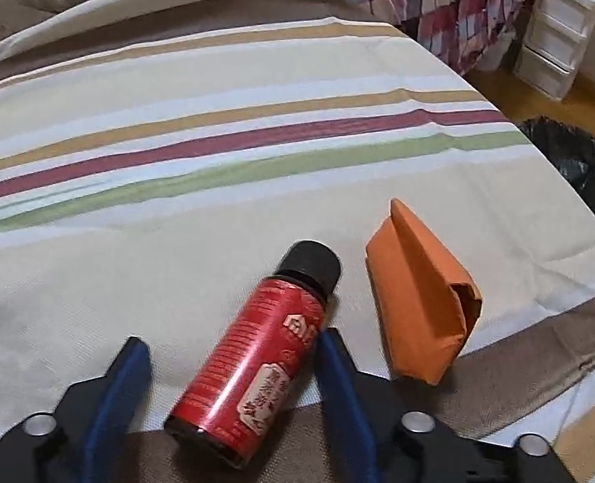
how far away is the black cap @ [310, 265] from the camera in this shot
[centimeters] It's roughly 12.4 cm from the lens.
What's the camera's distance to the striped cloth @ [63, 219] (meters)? Roughly 0.149 m.
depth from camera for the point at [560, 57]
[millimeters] The point at [560, 57] sits about 1393 mm away.
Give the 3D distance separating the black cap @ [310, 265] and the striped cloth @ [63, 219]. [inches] roughly 4.0 in
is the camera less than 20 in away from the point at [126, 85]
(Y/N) Y
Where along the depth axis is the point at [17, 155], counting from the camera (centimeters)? It's about 17.1 cm away.
